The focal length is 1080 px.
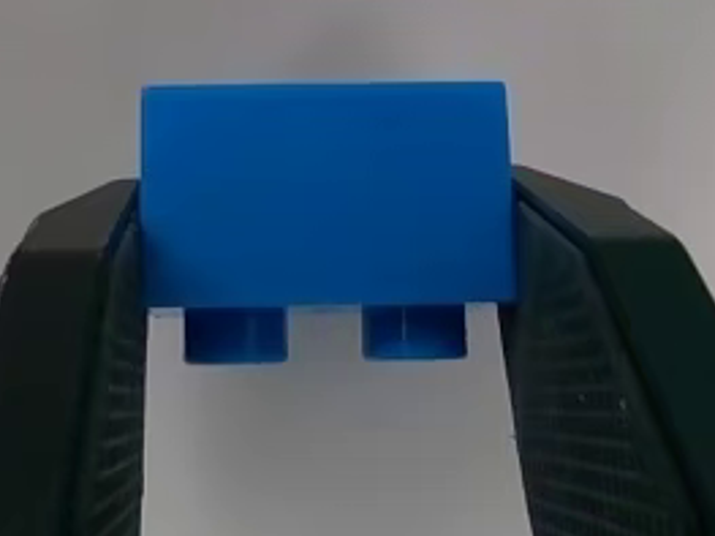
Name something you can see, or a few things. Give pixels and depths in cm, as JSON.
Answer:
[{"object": "small blue block", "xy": [330, 183], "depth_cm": 9.1}]

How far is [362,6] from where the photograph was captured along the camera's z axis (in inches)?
4.63

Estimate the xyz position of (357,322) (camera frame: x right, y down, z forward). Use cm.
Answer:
(0.0, 0.5, 10.7)

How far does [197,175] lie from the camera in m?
0.09

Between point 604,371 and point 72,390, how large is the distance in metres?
0.03

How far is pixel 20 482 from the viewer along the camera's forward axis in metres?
0.06

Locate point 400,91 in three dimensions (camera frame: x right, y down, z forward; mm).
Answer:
(4, -15, 92)

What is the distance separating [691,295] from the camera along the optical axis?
0.07 metres

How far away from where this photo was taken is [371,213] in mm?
91

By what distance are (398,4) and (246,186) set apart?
0.04 m

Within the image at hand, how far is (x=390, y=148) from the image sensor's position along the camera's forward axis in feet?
0.30

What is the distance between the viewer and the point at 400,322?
0.306ft

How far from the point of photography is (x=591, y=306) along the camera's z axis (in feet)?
0.25
